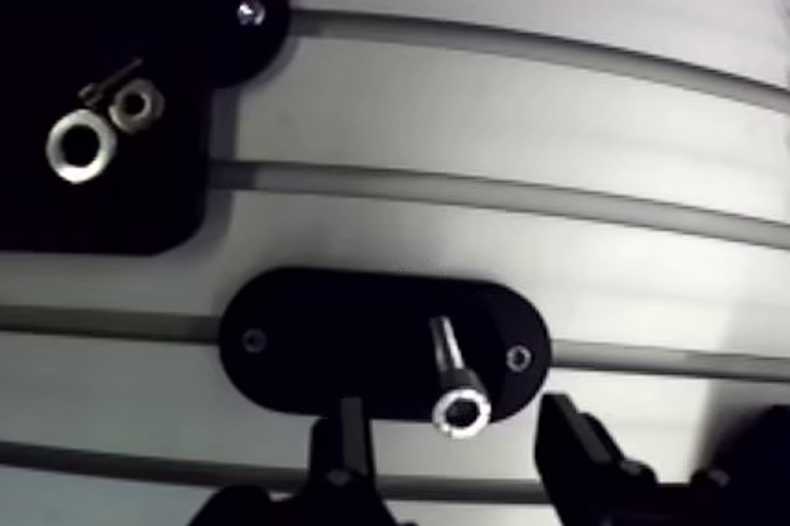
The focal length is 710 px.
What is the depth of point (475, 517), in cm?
24.1
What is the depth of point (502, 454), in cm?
23.7
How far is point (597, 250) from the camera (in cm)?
22.0
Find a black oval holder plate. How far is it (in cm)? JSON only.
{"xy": [325, 333], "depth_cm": 21.3}
